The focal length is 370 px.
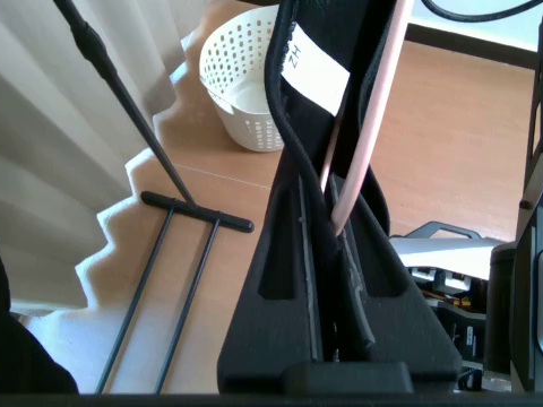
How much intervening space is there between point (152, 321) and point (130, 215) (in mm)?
373

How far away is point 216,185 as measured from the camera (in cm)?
135.3

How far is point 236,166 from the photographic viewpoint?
1376 millimetres

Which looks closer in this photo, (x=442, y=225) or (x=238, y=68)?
(x=442, y=225)

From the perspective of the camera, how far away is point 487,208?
129.7cm

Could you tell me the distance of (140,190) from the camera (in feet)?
4.42

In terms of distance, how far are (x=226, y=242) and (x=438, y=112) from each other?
968 millimetres

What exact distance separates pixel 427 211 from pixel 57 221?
115.7 cm

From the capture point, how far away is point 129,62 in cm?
113.3

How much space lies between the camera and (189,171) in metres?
1.38

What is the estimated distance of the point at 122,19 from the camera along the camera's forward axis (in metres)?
1.03

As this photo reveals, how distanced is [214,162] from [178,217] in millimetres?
246

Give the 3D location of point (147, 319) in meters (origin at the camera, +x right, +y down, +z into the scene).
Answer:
(-0.394, 0.370, 1.193)

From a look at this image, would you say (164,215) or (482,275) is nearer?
(482,275)

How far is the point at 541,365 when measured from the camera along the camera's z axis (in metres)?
0.34

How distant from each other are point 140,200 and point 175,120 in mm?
350

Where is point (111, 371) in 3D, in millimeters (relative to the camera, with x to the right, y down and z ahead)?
(-492, 517, 1152)

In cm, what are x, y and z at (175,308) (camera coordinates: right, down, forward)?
(-30.7, 33.7, 120.2)

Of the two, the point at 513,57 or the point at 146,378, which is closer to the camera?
the point at 146,378

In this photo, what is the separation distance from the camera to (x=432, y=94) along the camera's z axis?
57.70 inches

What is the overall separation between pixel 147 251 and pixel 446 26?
142.3 centimetres
